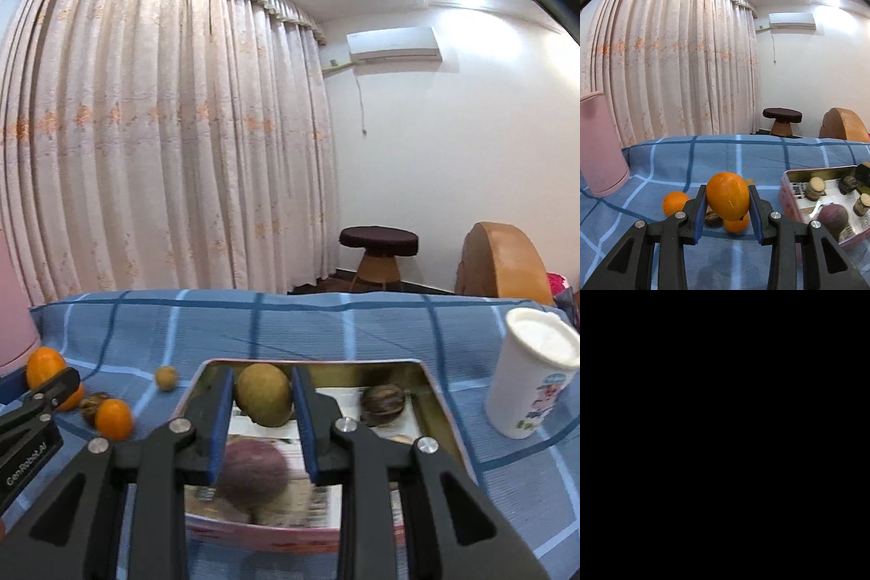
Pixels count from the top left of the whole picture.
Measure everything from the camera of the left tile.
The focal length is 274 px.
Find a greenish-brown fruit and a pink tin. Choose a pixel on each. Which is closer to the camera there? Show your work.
Greenish-brown fruit: pixel (264, 393), depth ≈ 10.3 cm
Pink tin: pixel (431, 384), depth ≈ 18.1 cm
Comparison: 10.3 < 18.1
Closer to the camera: greenish-brown fruit
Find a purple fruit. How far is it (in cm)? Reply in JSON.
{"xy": [253, 469], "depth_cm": 13.7}
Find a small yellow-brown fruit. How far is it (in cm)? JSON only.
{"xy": [166, 377], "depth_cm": 26.9}
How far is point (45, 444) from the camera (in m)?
0.089
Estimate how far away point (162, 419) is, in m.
0.235
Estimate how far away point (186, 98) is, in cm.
105.2
